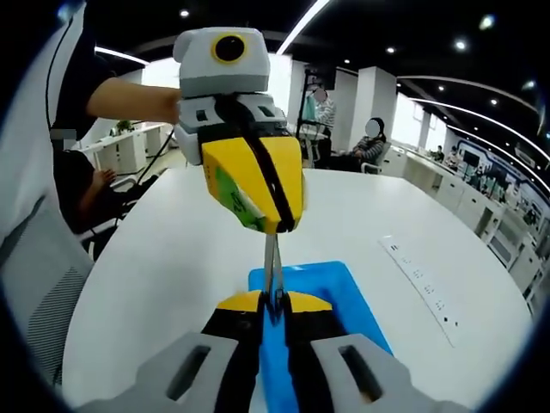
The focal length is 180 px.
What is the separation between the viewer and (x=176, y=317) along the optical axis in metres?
0.171

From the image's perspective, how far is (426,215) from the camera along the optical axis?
47.7cm

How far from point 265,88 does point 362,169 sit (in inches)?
77.01

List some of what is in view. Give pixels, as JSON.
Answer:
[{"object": "tweezers", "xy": [272, 259]}]

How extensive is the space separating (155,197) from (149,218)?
4.04 inches

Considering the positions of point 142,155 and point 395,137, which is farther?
point 395,137

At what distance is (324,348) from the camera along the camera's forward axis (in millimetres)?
51

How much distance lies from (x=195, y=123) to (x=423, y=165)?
11.110 feet

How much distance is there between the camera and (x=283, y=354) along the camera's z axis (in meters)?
0.150

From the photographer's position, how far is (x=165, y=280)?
0.214 metres

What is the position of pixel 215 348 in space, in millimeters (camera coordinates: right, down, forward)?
(-22, 50, 49)

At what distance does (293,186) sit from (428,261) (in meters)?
0.416

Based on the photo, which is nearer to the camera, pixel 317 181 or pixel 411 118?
pixel 317 181

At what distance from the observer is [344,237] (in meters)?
0.349

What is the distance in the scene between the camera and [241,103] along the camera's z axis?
0.396 ft

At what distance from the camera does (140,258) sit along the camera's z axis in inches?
9.25

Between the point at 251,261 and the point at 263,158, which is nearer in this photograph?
the point at 263,158

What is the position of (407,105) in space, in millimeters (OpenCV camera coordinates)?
(3853, -3068, 3580)
